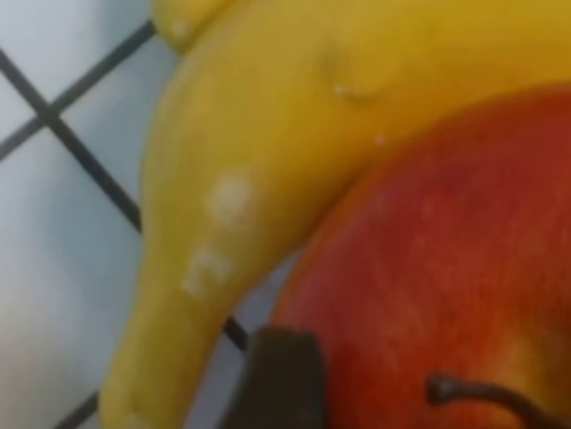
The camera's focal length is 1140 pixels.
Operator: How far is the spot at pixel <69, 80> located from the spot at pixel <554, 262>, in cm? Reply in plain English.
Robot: The spot at pixel <69, 80> and the spot at pixel <554, 262> sit about 10.8 cm from each other.
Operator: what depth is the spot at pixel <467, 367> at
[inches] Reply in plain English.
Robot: The spot at pixel <467, 367> is at a depth of 3.8 in.
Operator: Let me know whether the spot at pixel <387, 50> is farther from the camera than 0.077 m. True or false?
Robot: true
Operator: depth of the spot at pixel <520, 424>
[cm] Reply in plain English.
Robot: The spot at pixel <520, 424> appears at a camera distance of 9.2 cm.
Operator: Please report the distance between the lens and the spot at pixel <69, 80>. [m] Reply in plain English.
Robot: The distance from the camera to the spot at pixel <69, 80> is 0.184 m.
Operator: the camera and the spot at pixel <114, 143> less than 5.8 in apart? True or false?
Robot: false
